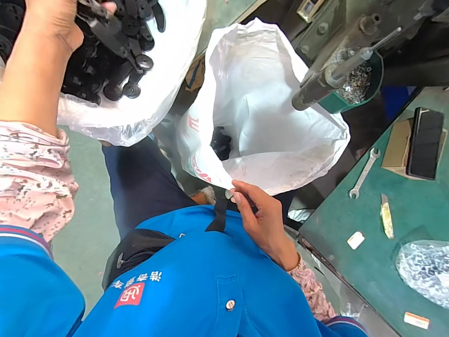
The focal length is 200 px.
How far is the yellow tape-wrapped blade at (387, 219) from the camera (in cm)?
53.2
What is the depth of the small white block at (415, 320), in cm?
52.7
